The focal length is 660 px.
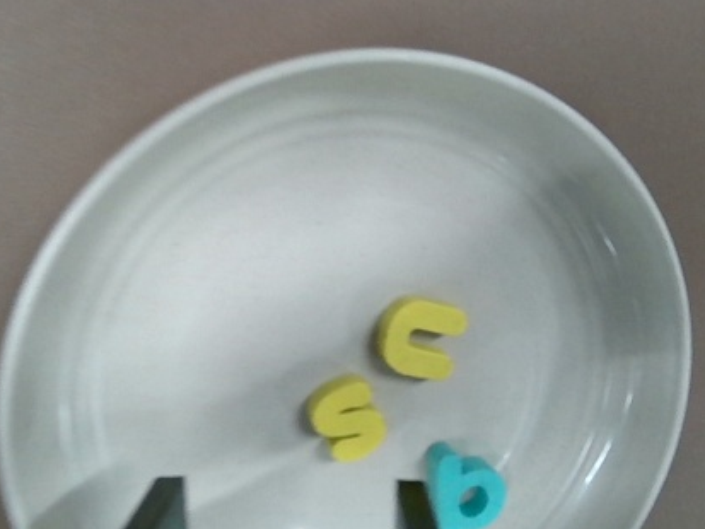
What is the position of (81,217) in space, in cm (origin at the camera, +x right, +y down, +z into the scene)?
(-6.5, -1.1, 15.6)

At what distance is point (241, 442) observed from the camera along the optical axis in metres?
0.197

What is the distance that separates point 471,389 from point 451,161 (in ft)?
0.243

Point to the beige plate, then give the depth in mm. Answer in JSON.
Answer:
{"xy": [299, 205], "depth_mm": 186}

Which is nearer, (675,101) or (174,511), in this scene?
(174,511)

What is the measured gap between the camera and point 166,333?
183 millimetres

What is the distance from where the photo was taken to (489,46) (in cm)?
19.8

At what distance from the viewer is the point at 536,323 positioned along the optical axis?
21.2 centimetres

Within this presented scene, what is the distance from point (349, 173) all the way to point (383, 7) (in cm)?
4.9

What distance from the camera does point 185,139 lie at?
164mm

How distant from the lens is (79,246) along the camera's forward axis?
161mm

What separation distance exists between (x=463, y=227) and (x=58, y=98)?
11.9 centimetres

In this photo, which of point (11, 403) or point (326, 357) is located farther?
point (326, 357)

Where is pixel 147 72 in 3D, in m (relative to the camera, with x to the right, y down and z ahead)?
(-0.055, -0.052, 0.178)

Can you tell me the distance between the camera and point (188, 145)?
0.546 ft

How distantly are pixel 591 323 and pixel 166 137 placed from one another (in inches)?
5.57

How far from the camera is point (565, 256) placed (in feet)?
0.674

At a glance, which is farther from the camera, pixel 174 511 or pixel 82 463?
pixel 82 463
